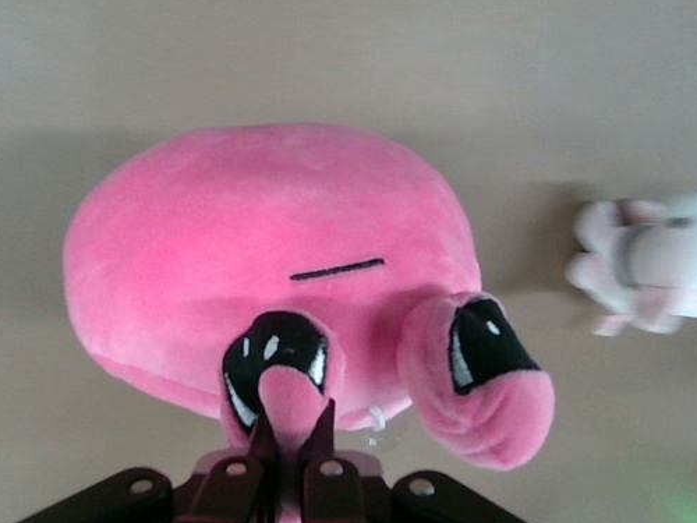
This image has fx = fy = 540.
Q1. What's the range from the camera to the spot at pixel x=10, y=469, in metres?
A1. 0.487

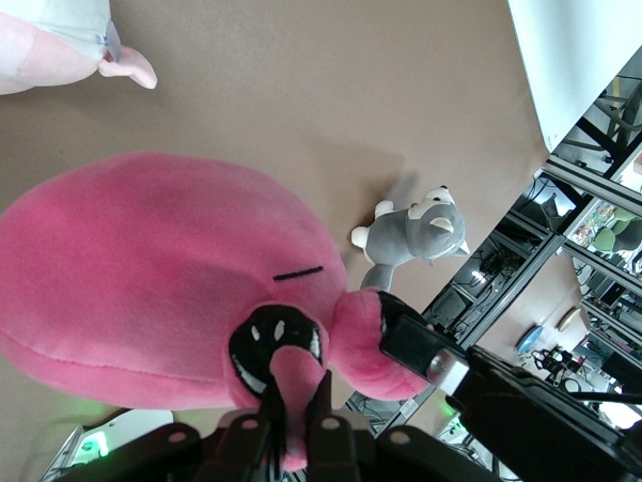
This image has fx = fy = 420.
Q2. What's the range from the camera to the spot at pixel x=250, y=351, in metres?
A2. 0.153

